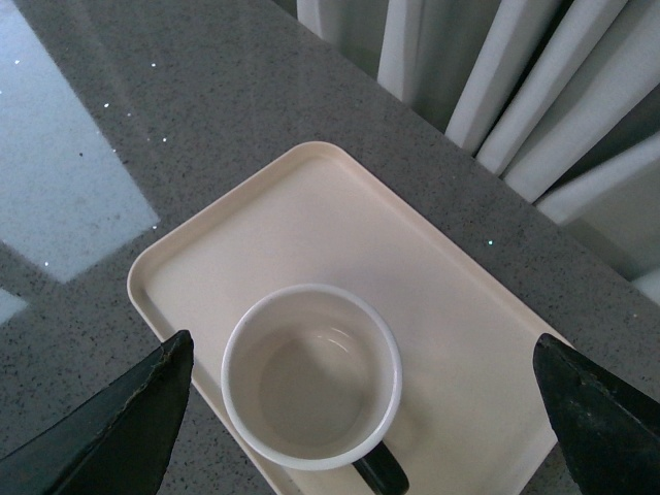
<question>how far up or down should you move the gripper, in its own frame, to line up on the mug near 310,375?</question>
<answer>15.3 cm down</answer>
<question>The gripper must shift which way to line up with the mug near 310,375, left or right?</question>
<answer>Left</answer>
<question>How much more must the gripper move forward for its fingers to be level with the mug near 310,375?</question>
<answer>13.3 cm</answer>
